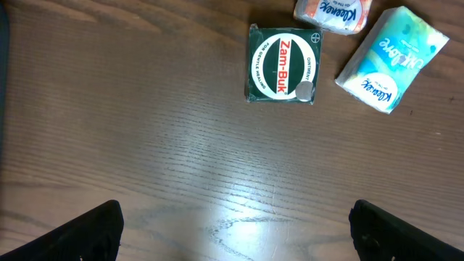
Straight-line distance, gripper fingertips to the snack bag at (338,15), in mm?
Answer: roughly 177 mm
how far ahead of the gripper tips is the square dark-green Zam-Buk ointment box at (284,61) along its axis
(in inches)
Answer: roughly 5.4 in
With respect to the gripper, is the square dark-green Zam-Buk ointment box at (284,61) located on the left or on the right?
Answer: right
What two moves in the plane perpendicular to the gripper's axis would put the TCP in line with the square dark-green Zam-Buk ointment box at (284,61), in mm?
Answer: right by 44 mm, then up by 37 mm
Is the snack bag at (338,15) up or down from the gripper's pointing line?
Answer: up
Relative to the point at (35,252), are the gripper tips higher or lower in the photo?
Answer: higher
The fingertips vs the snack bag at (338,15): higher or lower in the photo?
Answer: lower
